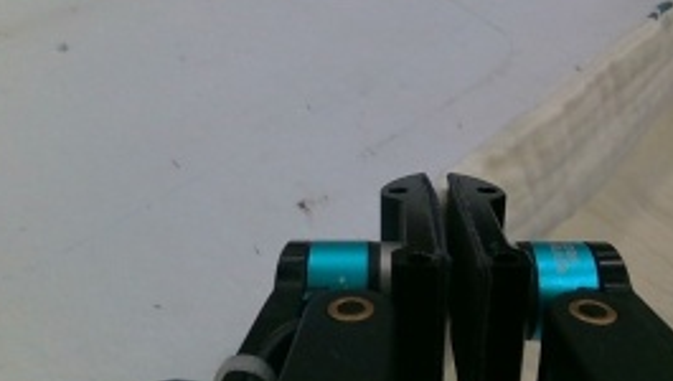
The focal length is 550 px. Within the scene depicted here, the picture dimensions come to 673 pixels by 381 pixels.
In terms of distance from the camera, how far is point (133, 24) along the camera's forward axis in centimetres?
30.0

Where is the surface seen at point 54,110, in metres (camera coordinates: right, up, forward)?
(-0.124, 0.035, 0.255)

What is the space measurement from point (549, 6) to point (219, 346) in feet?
0.918

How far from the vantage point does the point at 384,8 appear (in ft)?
1.050

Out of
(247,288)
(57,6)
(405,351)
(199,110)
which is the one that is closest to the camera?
(405,351)

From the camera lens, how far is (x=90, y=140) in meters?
0.244

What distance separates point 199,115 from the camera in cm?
25.6

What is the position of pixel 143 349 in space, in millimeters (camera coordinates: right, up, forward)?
(-62, -52, 184)

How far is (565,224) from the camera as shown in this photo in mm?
221

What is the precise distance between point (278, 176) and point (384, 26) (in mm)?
125

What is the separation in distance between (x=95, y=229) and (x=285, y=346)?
0.160m

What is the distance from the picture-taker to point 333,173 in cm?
23.6

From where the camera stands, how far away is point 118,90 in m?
0.265

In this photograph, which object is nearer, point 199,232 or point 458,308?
point 458,308

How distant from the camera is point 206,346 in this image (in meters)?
0.185

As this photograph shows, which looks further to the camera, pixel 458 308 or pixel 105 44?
pixel 105 44

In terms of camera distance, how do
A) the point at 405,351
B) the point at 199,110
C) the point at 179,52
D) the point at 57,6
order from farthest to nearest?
1. the point at 57,6
2. the point at 179,52
3. the point at 199,110
4. the point at 405,351

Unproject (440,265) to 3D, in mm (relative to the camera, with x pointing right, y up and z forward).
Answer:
(16, -11, 82)

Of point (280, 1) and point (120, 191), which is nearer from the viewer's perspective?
point (120, 191)

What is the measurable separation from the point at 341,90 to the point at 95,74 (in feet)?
0.383

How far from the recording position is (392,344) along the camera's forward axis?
0.066m

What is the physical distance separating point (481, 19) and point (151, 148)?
0.199 metres

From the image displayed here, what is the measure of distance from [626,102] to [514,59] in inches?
4.49
